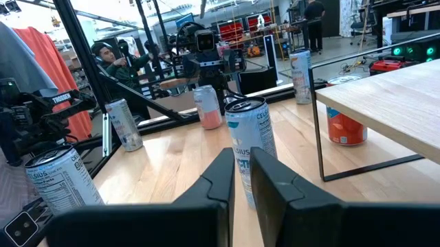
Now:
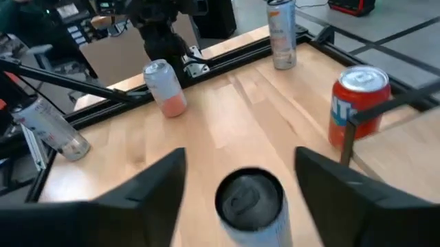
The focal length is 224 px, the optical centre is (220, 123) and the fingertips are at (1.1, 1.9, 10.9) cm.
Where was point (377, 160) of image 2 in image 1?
[331, 94]
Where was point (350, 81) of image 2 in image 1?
[335, 81]
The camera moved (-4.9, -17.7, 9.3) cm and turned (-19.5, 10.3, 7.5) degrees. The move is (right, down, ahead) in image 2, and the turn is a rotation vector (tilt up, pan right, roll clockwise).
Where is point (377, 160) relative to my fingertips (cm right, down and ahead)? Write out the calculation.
Same point in image 1: (331, 94)
Lens distortion: small
With the camera's turn undone = (331, 94) rotated by (19.5, -10.3, -7.5) degrees = (284, 2)
Shift in y = 2 - 160 = -158 px
Pixels from centre = 2 - 123 = -121 px
Depth = (focal length · move down - pixels from centre · move ahead) / shift = (224 · (-17.7) - (-121) · 9.3) / (-158) = (-3964.8 - (-1125.3)) / (-158) = -2839.5 / (-158) = 18.0 cm
Right of the camera ≈ 12.8 cm
Down from the camera ≈ 3.0 cm
From the fingertips = (right, down, depth) - fingertips = (12.8, 3.0, 18.0) - (1.1, 1.9, 10.9) = (11.7, 1.1, 7.1) cm
Would the fingertips close on that exact spot? no
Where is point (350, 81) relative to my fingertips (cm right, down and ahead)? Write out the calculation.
Same point in image 1: (335, 81)
Lens distortion: small
With the camera's turn undone = (335, 81) rotated by (19.5, -10.3, -7.5) degrees = (288, -14)
Shift in y = -14 - 81 = -95 px
Pixels from centre = -14 - 123 = -137 px
Depth = (focal length · move down - pixels from centre · move ahead) / shift = (224 · (-17.7) - (-137) · 9.3) / (-95) = (-3964.8 - (-1274.1)) / (-95) = -2690.7 / (-95) = 28.3 cm
Right of the camera ≈ 16.6 cm
Down from the camera ≈ -5.4 cm
From the fingertips = (right, down, depth) - fingertips = (16.6, -5.4, 28.3) - (1.1, 1.9, 10.9) = (15.5, -7.3, 17.4) cm
Would the fingertips close on that exact spot? no
